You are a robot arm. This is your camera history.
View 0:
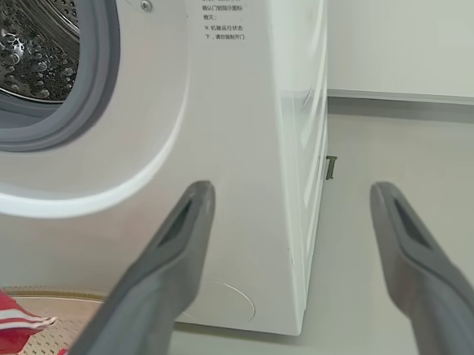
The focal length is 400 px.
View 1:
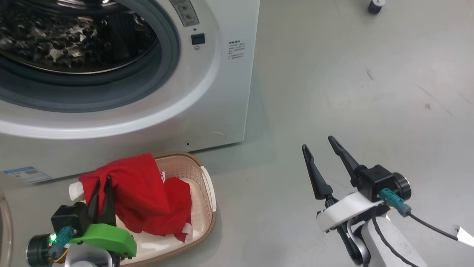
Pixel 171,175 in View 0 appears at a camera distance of 0.36 metres.
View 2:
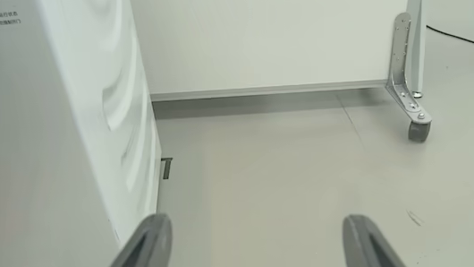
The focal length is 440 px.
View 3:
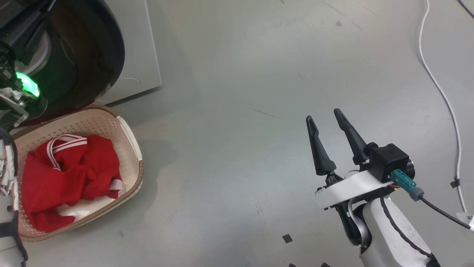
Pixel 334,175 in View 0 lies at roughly 0.78 metres from the camera.
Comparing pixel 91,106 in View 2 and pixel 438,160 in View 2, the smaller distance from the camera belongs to pixel 91,106 in View 2.
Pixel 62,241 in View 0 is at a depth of 0.47 metres.
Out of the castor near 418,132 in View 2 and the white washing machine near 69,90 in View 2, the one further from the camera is the castor.
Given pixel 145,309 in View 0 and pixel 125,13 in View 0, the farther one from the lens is pixel 125,13 in View 0.
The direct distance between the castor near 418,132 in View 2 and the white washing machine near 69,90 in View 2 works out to 0.75 metres.
